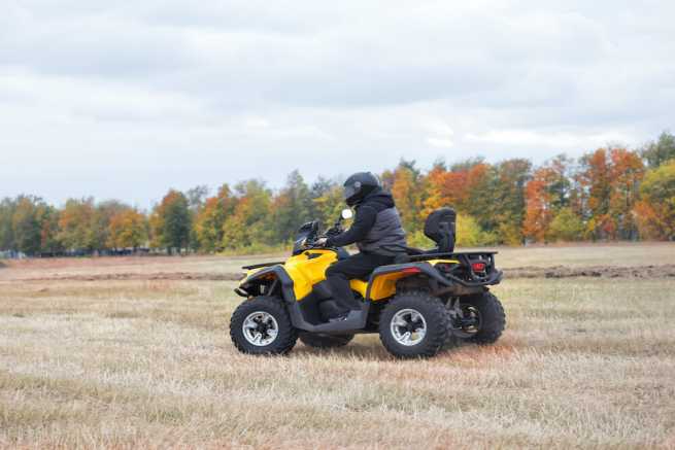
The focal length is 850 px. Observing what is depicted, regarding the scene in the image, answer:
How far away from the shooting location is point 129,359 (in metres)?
9.20

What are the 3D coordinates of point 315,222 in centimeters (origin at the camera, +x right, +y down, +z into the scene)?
(-27, -3, 1075)

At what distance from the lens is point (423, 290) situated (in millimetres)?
9992

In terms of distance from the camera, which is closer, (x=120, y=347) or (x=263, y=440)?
(x=263, y=440)

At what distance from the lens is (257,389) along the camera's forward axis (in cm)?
748

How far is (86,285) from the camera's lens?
1097 inches

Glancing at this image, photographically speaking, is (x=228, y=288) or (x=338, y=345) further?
(x=228, y=288)

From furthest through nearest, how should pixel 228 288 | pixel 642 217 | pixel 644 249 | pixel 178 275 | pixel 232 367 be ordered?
pixel 642 217 → pixel 644 249 → pixel 178 275 → pixel 228 288 → pixel 232 367

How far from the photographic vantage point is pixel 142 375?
816 cm

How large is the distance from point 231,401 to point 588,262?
30344 mm

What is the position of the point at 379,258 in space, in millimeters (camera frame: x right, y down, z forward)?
(498, 401, 10047)

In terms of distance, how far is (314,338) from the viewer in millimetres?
11039

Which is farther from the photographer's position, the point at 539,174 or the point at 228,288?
the point at 539,174

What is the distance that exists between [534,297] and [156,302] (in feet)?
26.7

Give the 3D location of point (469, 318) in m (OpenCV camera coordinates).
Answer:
(1.68, 1.20, 10.88)

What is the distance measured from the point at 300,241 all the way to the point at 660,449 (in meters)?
5.97

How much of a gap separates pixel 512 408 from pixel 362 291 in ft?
12.3

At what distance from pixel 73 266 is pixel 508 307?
2138 inches

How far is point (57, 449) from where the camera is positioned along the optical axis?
531 centimetres

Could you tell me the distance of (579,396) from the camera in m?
7.02

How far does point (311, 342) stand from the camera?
11062mm

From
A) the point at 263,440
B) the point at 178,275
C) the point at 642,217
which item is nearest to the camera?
the point at 263,440

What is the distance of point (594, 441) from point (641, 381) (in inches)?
89.9
